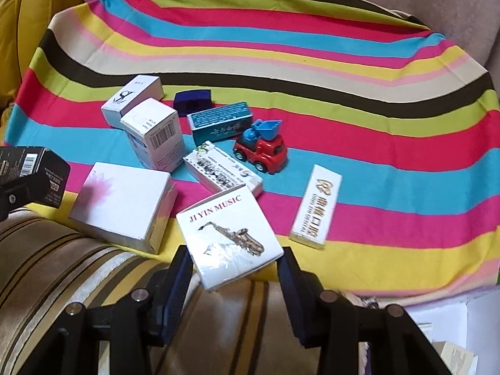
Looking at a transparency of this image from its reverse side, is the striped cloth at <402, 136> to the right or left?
Left
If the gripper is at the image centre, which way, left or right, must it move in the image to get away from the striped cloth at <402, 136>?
Left
